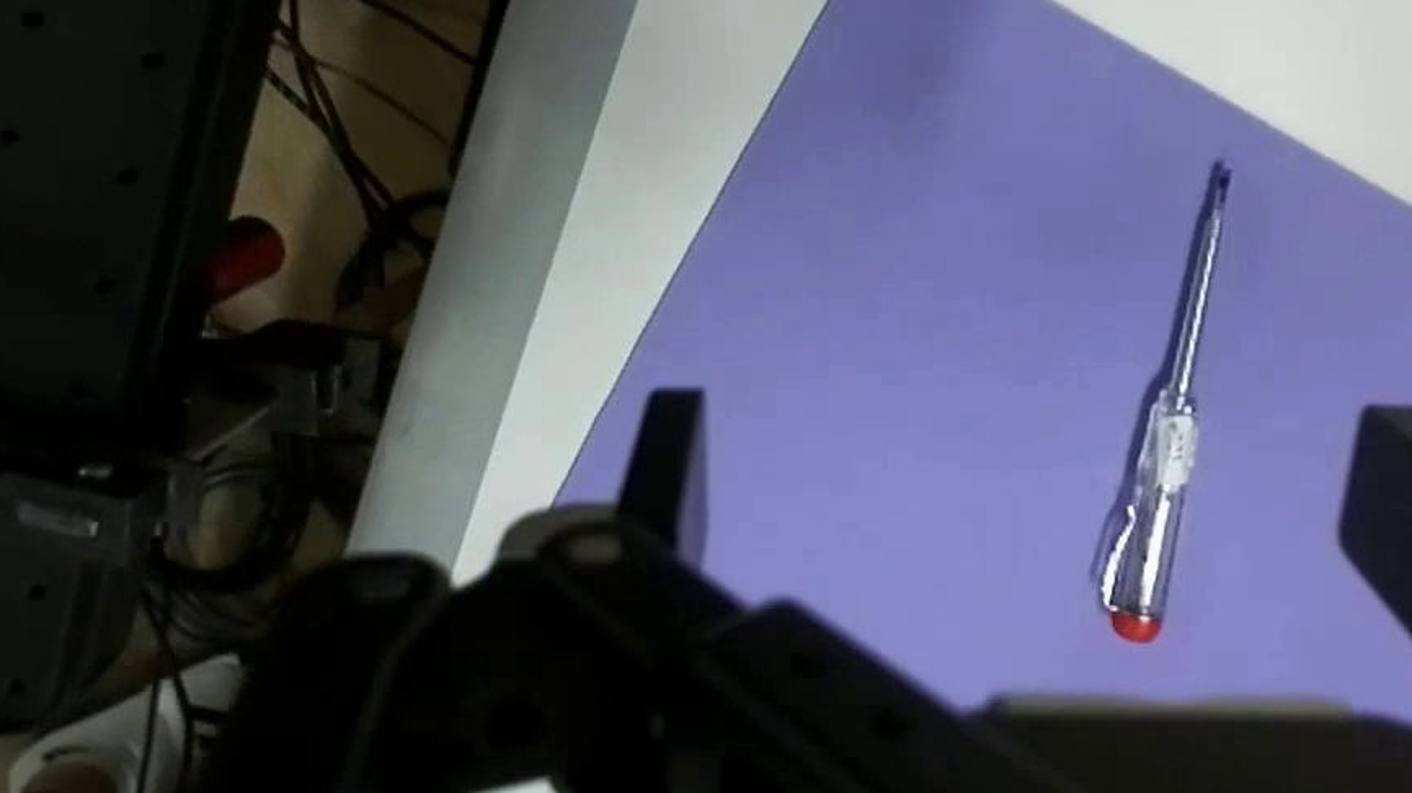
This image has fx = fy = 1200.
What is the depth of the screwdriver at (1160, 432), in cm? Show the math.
True size ≈ 14.3 cm
Opposite edges: (1120, 637), (1215, 161)
Apparent size = √((1215 − 1120)² + (637 − 161)²) = 485 px
Distance = focal length × true size ÷ apparent size = 1200 × 14.3 ÷ 485 = 35.4 cm
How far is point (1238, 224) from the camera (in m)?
0.342
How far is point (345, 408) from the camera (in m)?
0.398
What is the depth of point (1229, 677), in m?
0.372
